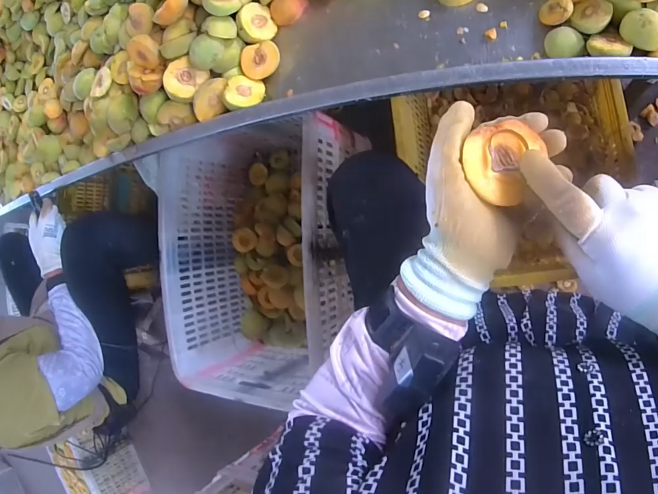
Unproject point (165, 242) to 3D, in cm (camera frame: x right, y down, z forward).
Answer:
(-34.9, -0.9, 81.6)

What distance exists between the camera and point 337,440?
271 millimetres

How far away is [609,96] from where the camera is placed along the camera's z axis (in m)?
0.48

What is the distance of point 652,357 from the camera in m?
0.22

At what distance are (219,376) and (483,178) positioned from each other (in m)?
0.73

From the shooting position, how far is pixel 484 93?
2.519 feet

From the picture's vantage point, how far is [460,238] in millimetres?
263

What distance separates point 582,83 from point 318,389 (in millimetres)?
720

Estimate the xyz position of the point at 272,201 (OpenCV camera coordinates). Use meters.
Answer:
(-0.137, -0.107, 0.975)

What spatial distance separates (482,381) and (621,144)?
1.529 feet

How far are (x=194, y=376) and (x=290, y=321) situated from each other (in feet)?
0.93

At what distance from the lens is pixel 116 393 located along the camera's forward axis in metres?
0.88

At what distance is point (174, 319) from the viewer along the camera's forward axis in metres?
0.82

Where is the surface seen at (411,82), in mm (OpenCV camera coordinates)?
(83, -181, 421)

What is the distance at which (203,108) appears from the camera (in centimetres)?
55.2

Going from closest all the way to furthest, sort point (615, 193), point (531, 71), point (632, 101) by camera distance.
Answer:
point (615, 193) → point (531, 71) → point (632, 101)

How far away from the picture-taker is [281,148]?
3.233 ft

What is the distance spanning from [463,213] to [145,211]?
1.06 meters

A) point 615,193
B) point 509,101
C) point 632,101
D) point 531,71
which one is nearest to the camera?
point 615,193

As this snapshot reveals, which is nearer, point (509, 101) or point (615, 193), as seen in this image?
point (615, 193)

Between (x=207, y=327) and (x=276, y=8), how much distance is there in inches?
26.93
